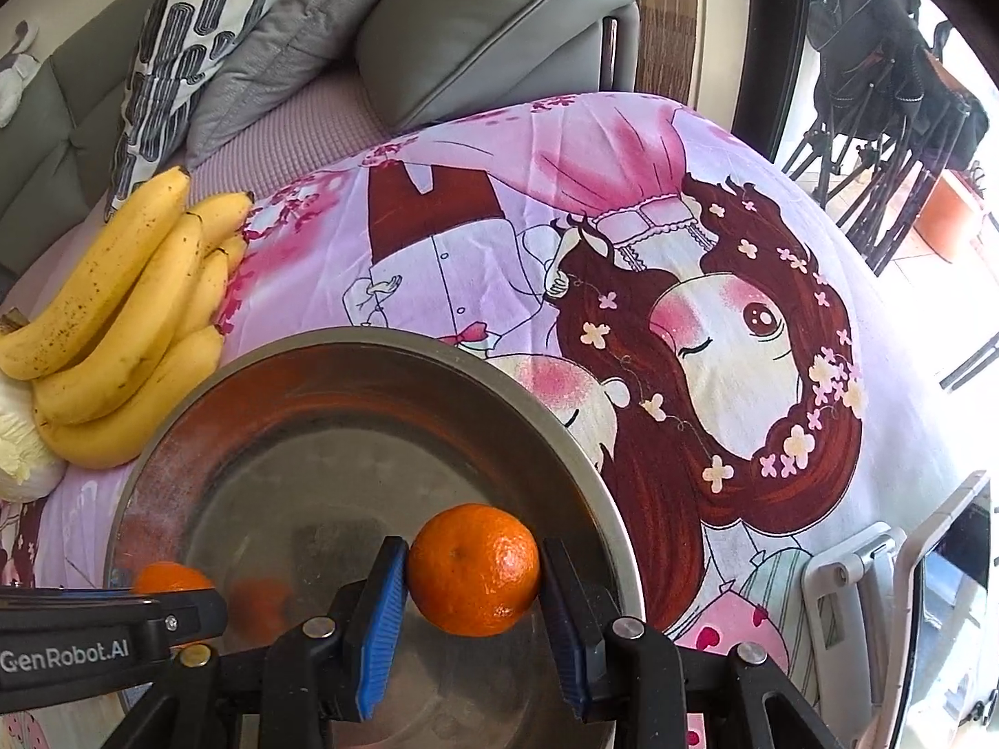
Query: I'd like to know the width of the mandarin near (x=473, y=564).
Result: 3.6 cm
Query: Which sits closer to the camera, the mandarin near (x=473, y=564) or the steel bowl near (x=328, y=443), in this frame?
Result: The mandarin
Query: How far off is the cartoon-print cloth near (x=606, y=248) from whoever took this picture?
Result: 19.3 cm
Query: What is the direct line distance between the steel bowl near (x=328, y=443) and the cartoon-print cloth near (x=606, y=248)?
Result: 16.7 cm
